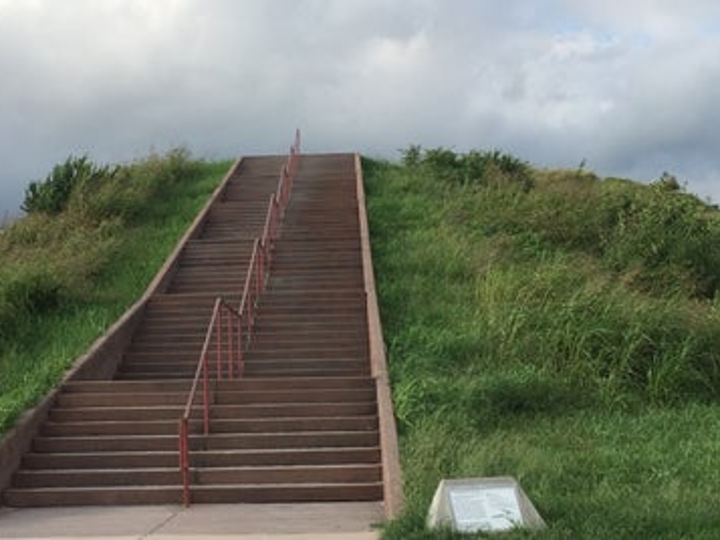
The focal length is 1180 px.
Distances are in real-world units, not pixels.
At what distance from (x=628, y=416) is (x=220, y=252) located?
11204mm

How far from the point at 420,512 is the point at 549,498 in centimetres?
85

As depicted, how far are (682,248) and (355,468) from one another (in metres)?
9.97

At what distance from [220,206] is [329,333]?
11.2m

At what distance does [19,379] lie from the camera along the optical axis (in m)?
12.6

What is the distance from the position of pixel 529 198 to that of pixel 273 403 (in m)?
12.8

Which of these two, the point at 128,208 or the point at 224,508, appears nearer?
the point at 224,508

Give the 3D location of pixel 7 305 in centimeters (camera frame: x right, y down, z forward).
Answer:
(-474, 48, 1556)

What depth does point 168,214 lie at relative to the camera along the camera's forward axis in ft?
86.7

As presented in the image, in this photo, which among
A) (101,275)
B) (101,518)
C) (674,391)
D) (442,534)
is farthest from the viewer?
(101,275)

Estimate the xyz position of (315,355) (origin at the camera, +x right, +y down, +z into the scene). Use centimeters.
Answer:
(-58, 111, 1532)

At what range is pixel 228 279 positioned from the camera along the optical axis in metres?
19.5

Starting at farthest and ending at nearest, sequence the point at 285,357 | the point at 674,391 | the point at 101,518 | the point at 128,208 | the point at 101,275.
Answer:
1. the point at 128,208
2. the point at 101,275
3. the point at 285,357
4. the point at 674,391
5. the point at 101,518

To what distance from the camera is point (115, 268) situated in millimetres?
20408

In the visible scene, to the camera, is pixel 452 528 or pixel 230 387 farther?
pixel 230 387

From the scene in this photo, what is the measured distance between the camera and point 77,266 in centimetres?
1930

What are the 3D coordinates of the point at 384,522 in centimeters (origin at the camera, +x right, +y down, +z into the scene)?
(16, 171, 798)

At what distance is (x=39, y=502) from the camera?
10276 mm

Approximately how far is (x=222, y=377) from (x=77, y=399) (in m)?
2.47

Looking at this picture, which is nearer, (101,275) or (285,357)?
(285,357)

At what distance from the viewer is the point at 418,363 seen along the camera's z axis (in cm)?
1266

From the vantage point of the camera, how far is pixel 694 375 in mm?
12835

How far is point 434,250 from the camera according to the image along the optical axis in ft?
65.1
